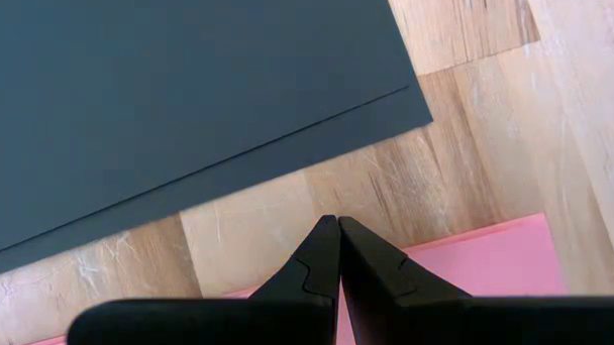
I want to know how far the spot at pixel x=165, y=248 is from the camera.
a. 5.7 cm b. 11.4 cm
b

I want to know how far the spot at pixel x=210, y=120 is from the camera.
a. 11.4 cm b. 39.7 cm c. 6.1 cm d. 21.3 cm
a

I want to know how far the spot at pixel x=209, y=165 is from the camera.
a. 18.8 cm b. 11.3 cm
b

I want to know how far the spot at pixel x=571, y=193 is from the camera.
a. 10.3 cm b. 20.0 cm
a

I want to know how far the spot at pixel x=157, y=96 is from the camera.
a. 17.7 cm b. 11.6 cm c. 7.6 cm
b

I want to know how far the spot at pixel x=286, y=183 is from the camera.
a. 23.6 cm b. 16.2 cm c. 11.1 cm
c

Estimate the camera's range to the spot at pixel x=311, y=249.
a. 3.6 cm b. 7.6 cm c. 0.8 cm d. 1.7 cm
b

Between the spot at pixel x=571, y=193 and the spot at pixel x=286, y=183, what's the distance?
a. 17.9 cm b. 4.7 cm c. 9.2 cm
c

